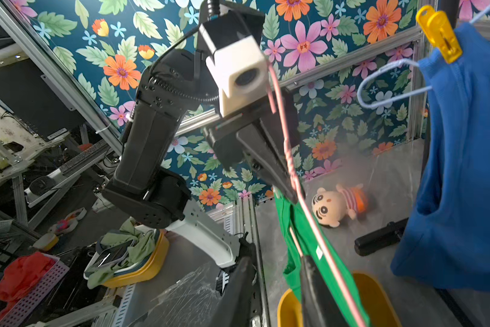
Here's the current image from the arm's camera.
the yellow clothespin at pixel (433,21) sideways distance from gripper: 13.3 centimeters to the right.
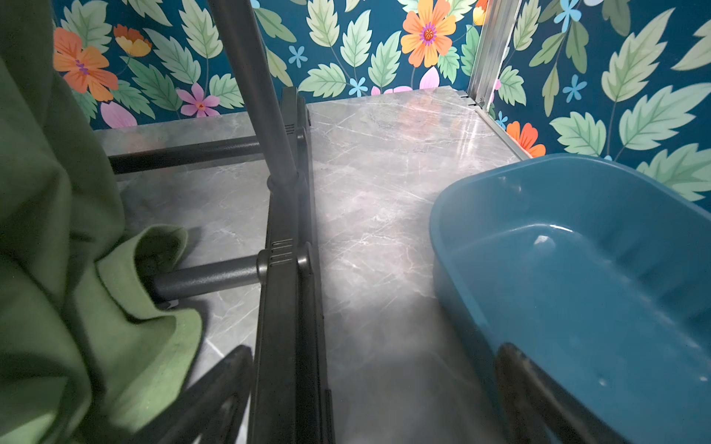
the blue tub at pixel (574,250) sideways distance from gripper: 16.8 centimeters to the right.
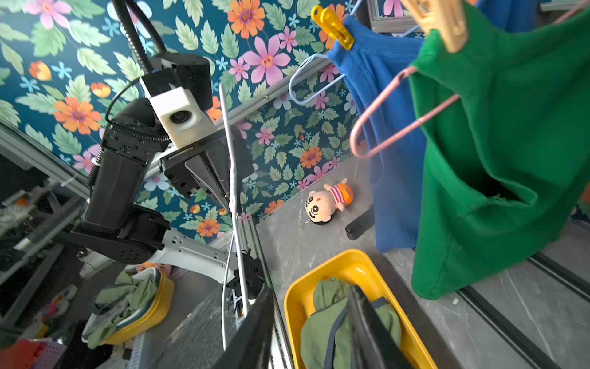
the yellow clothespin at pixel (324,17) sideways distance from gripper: 1.7 centimeters to the right.
